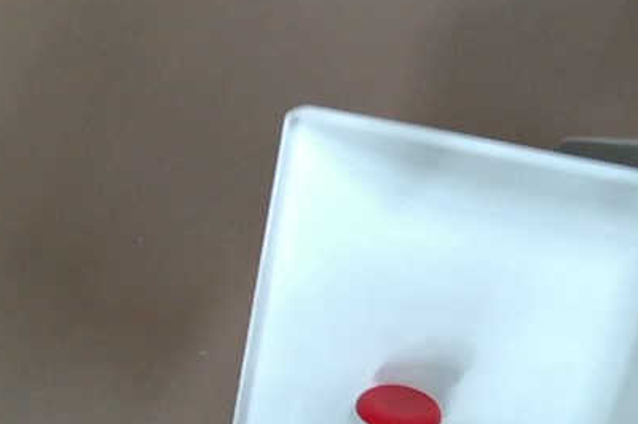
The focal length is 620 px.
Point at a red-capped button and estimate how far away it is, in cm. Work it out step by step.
Pixel: (397, 412)
Opposite edges: (358, 412), (441, 412)
Span in pixels = 441 - 358 = 83 px
True span ≈ 3.8 cm
Distance = focal length · true span / span in pixels = 620 · 3.8 / 83 = 28.4 cm
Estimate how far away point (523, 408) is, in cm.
30.1
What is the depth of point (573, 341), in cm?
29.4
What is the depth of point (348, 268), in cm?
29.1
